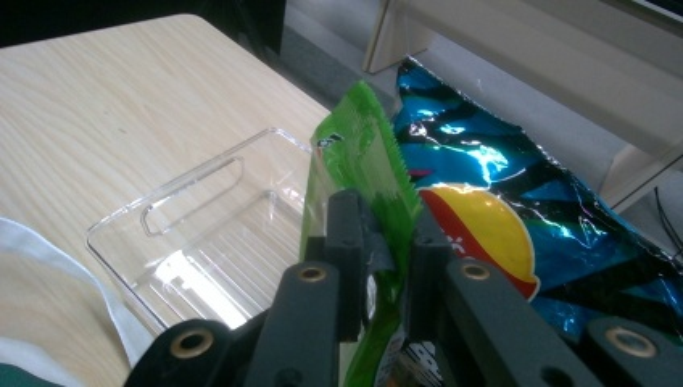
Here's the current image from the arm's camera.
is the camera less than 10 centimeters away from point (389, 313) Yes
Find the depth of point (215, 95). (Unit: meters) Its depth is about 0.407 meters.
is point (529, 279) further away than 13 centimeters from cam No
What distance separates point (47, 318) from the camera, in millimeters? It's about 232 millimeters away.
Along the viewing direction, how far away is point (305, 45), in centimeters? Looks like 169.8 centimeters.
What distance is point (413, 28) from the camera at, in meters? It's roughly 1.560 meters from the lens.
